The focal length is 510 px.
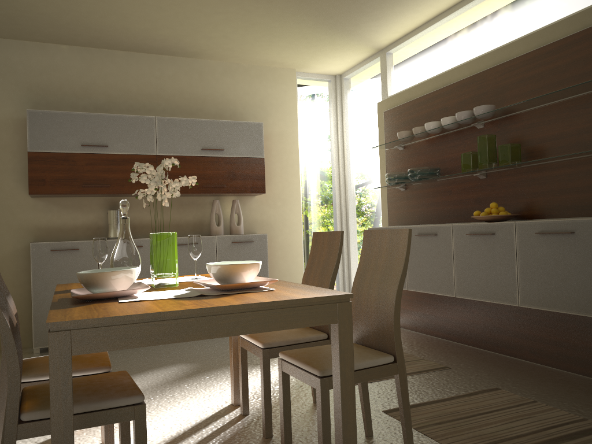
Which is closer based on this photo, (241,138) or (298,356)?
(298,356)

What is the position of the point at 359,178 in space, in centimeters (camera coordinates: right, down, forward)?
(77, -53, 620)

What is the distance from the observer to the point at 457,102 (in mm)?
4395

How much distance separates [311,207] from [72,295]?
4.62m

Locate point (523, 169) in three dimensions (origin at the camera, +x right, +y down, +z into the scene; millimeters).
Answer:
(1674, -389, 3772)

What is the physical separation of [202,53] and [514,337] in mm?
4154

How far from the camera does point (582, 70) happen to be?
3.32 m

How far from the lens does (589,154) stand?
311 cm

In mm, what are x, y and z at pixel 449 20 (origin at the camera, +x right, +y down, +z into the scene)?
(1402, -1840, 4683)

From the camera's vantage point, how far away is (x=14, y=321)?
184cm

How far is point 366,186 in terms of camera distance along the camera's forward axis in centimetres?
605

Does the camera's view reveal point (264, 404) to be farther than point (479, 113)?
No

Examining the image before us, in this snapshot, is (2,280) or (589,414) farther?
(589,414)

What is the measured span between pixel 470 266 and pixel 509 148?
90cm

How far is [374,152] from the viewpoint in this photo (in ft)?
19.3

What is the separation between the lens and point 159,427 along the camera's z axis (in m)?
2.75

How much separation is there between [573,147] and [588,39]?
2.25ft

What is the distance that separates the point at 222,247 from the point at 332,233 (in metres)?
2.73

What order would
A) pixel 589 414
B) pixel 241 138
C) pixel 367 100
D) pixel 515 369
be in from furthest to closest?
pixel 367 100 → pixel 241 138 → pixel 515 369 → pixel 589 414

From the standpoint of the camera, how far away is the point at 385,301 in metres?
2.28

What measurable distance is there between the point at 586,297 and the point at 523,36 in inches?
82.0

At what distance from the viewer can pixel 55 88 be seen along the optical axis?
512 centimetres

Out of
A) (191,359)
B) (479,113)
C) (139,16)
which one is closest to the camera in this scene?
(479,113)
